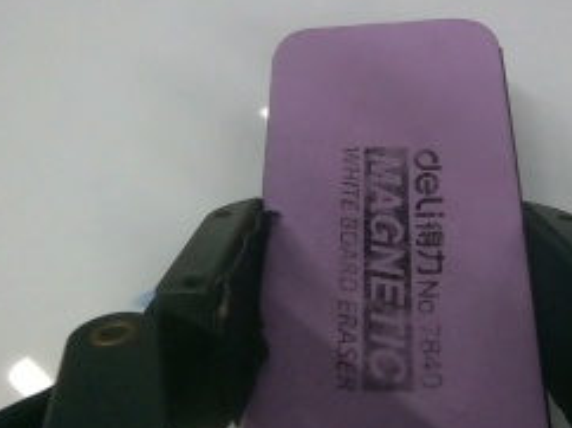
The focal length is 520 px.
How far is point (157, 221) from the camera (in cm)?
13.5
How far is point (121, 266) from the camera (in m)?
0.13
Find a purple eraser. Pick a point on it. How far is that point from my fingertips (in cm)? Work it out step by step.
Where the fingertips would meet: at (377, 244), depth ≈ 11.2 cm
Purple eraser: at (395, 412), depth ≈ 7.6 cm
Ahead = object depth - fingertip depth = 7.6 - 11.2 = -3.6 cm
Right of the fingertips ≈ 0.0 cm
Down from the fingertips ≈ 2.3 cm
Distance = √(ahead² + right² + down²) = √((-3.6)² + 0.0² + 2.3²) = 4.3 cm
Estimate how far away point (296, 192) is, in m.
0.09
